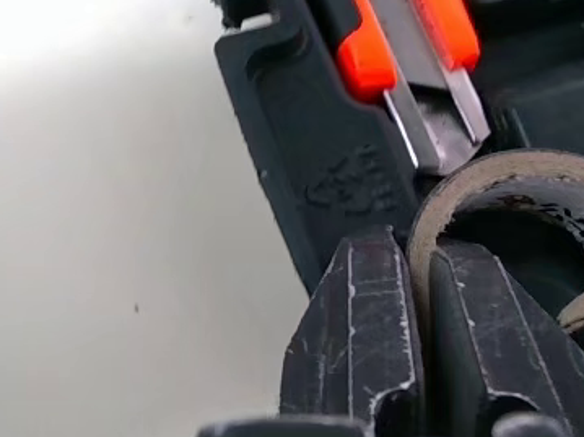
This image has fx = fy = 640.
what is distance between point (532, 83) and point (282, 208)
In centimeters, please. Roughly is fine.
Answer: 6 centimeters
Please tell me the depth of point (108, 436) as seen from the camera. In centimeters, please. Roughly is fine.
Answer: 12 centimeters
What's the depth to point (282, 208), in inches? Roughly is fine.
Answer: 4 inches
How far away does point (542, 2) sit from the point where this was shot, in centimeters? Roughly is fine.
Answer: 14 centimeters
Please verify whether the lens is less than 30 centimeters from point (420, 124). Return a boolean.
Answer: true
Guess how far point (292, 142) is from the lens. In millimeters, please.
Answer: 118 millimeters
